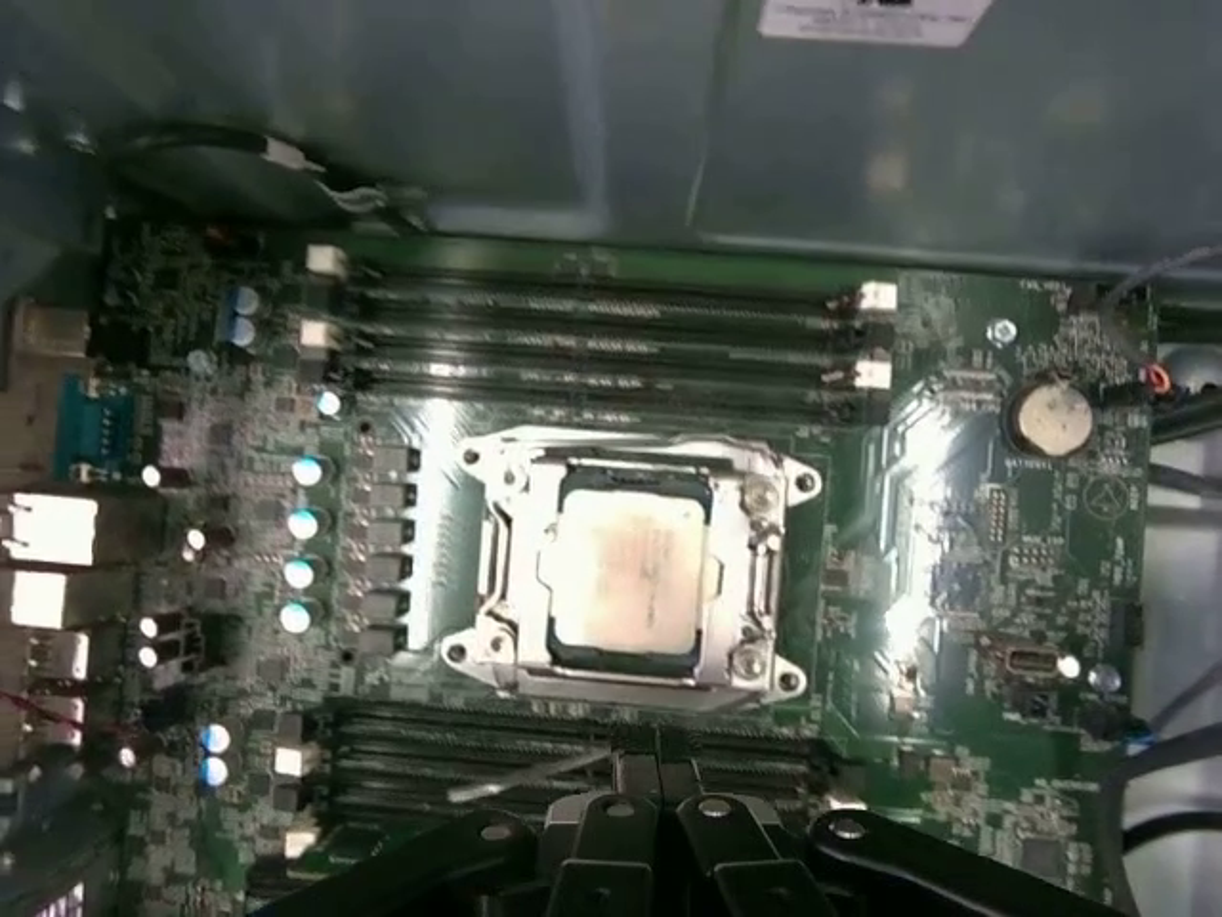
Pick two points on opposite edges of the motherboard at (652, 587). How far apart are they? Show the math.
Actual span ≈ 28.8 cm
Opposite edges: (137, 568), (1139, 605)
Span in pixels = √((1139 - 137)² + (605 - 568)²) = 1003 px
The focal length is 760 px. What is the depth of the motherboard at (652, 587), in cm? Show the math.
Distance from the camera = focal length · actual span / span in pixels = 760 · 28.8 / 1003 = 21.8 cm
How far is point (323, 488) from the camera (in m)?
0.220
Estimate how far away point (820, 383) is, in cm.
21.3
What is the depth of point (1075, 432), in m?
0.207
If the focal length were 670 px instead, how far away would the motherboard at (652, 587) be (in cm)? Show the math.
Distance from the camera = focal length · actual span / span in pixels = 670 · 28.8 / 1003 = 19.2 cm
